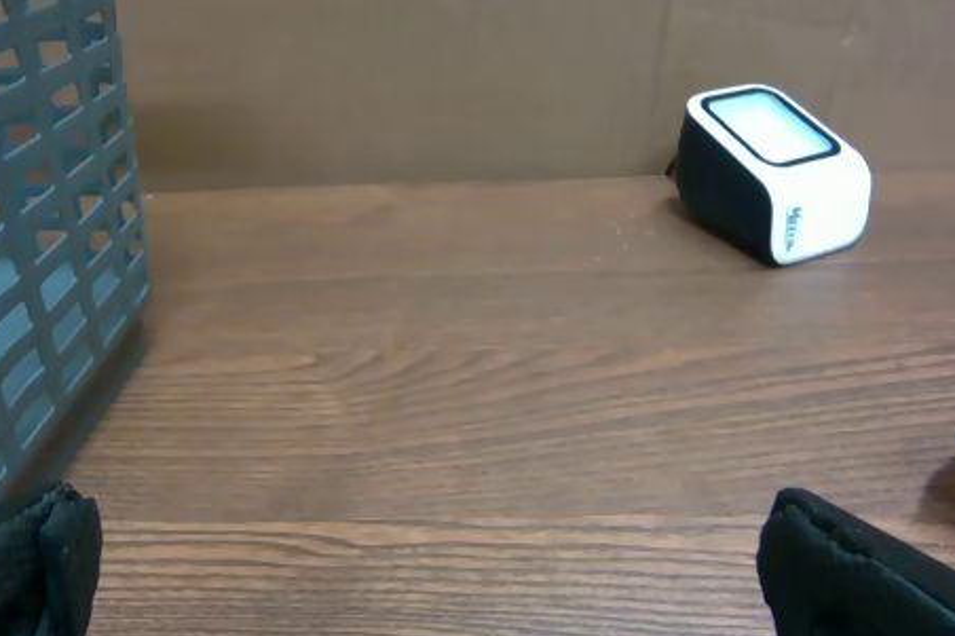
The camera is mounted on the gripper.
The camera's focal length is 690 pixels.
> If you read the photo like a line of English text, does the white barcode scanner come after or before the middle?
(A) before
(B) after
B
> Trimming one side off the image so that the white barcode scanner is cut out, which side goes, the right or left?
(A) left
(B) right
B
